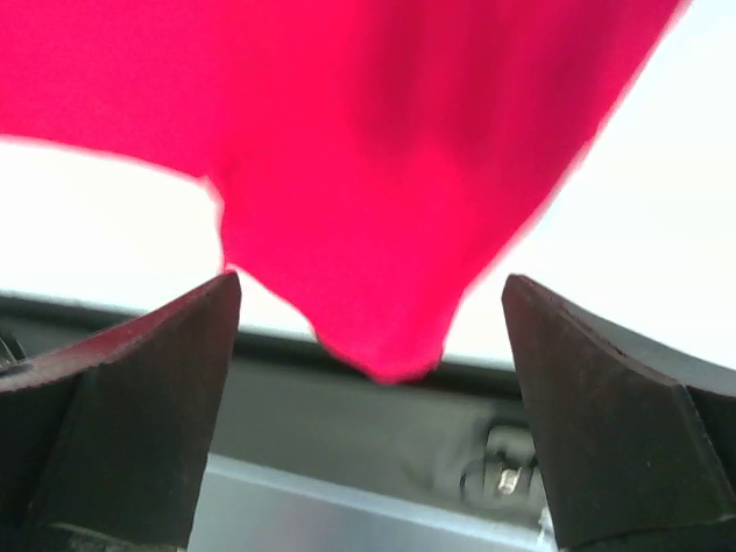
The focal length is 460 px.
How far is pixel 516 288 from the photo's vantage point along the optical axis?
13.2cm

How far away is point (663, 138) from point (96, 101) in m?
0.296

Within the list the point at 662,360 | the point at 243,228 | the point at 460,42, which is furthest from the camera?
the point at 243,228

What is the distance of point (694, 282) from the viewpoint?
20.5cm

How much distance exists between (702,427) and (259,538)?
0.426 metres

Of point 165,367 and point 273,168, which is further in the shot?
point 273,168

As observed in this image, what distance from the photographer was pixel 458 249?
9.07 inches

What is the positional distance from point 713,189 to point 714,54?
0.055 metres

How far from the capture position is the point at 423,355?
0.266 m

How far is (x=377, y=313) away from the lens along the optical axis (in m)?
0.260

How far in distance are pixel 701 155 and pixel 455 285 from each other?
0.123 meters

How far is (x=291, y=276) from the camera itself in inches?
10.43

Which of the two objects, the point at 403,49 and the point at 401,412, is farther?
the point at 401,412

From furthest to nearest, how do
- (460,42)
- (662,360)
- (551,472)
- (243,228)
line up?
(243,228), (460,42), (551,472), (662,360)

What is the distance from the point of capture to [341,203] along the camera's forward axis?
239mm

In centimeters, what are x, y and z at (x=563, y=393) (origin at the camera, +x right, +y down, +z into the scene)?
(4.6, 2.7, 10.2)

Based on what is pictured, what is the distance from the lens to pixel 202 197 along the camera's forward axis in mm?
273

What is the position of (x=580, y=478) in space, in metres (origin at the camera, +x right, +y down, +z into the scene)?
(0.047, 0.044, 0.095)

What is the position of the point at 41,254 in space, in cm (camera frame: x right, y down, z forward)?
(-25.4, -1.7, 34.3)

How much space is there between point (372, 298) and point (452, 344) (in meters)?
0.054

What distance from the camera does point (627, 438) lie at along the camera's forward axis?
0.254 ft

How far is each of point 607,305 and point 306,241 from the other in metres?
0.163

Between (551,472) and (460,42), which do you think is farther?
(460,42)
